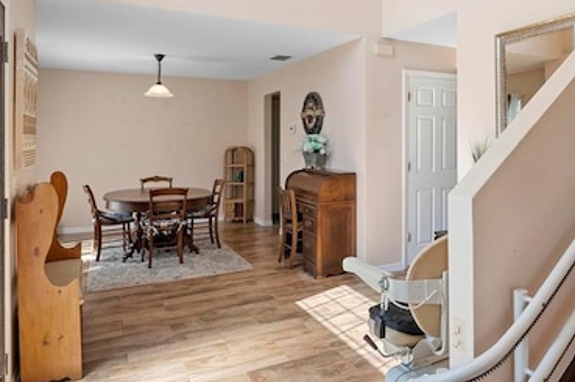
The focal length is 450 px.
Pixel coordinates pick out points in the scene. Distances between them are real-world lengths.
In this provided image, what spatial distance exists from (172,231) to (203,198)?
0.85m

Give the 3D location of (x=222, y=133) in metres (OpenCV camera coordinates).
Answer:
(-1.07, -1.03, 8.00)

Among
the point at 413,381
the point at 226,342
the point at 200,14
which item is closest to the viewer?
the point at 413,381

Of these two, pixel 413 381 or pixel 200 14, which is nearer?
pixel 413 381

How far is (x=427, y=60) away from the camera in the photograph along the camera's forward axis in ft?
15.4

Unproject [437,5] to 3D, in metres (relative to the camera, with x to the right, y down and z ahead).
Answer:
(1.32, -1.64, 3.67)

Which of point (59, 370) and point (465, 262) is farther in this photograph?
point (59, 370)

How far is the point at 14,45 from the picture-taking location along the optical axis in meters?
2.80

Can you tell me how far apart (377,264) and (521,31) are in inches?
105

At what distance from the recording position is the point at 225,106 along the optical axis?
7970 millimetres

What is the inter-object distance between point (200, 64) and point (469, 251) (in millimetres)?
5789

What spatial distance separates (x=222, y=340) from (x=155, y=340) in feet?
1.52

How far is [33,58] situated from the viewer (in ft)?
11.4

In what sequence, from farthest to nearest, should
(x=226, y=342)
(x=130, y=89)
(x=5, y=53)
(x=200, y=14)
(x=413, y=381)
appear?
(x=130, y=89) → (x=200, y=14) → (x=226, y=342) → (x=5, y=53) → (x=413, y=381)

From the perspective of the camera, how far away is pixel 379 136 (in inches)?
179

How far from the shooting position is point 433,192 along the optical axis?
4862mm

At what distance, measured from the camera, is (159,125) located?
7672mm

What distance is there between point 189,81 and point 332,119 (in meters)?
3.50

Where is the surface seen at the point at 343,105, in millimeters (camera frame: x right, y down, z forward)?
(636, -956, 4868)

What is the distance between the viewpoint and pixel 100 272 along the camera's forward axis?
511 cm

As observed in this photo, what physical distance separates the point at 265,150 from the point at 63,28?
11.5ft

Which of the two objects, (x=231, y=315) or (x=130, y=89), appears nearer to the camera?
(x=231, y=315)

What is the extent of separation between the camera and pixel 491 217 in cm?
131
